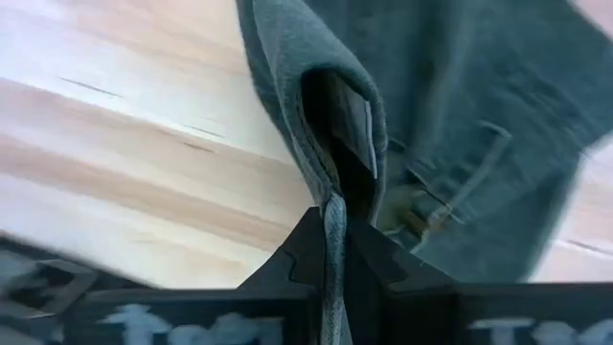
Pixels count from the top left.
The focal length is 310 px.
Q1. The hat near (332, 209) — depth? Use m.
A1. Approximately 0.087 m.

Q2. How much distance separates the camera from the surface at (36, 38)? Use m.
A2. About 0.191 m.

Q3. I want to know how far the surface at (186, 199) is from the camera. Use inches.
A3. The surface at (186, 199) sits about 8.6 in away.

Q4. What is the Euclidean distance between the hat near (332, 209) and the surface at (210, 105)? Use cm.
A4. They're about 13.0 cm apart.

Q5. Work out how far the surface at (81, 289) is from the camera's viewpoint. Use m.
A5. The depth is 0.239 m.

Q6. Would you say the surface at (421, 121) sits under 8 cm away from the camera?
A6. no

